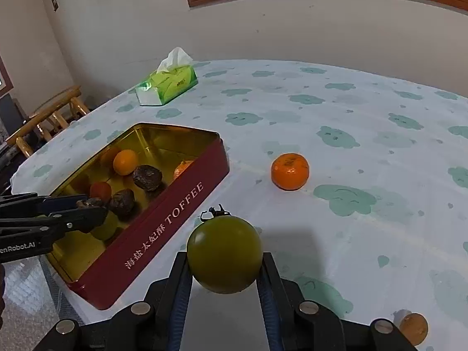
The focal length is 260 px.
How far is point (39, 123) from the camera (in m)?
0.82
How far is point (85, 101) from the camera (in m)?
2.46
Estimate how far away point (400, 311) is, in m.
0.15
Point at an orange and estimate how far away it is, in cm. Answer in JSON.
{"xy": [290, 166], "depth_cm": 25.7}
